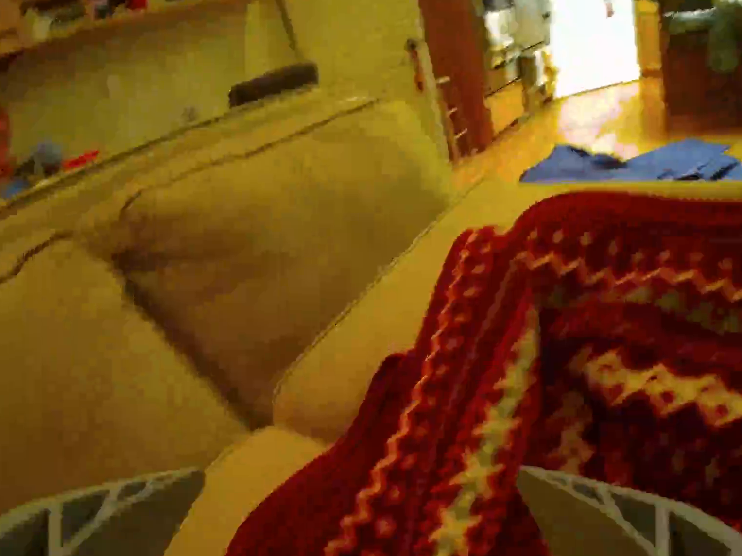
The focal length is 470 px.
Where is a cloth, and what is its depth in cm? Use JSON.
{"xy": [689, 159], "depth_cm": 233.8}
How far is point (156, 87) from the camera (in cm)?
199.1
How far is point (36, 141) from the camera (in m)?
1.656
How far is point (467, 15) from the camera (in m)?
2.955
